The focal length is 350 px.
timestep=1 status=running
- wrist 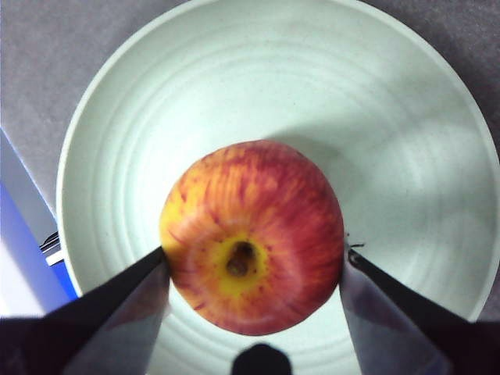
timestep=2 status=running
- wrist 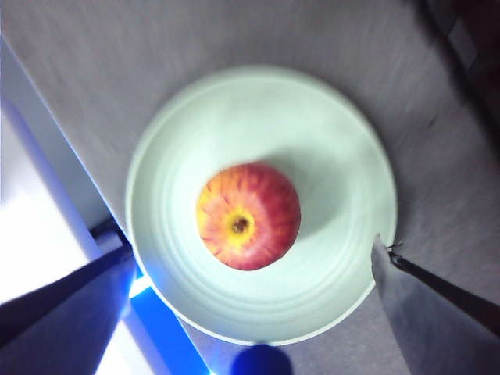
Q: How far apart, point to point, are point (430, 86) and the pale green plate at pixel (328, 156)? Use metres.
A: 0.089 meters
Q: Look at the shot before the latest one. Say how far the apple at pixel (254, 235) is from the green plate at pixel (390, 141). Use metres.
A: 0.091 meters
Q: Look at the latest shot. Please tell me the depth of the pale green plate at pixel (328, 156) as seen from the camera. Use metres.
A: 0.272 meters
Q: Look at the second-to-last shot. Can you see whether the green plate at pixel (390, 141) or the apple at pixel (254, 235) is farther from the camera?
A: The green plate
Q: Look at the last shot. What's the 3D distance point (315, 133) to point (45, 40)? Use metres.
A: 0.237 meters
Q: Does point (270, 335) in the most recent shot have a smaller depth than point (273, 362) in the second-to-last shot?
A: No
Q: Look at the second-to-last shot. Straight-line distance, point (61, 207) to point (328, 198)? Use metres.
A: 0.133 meters
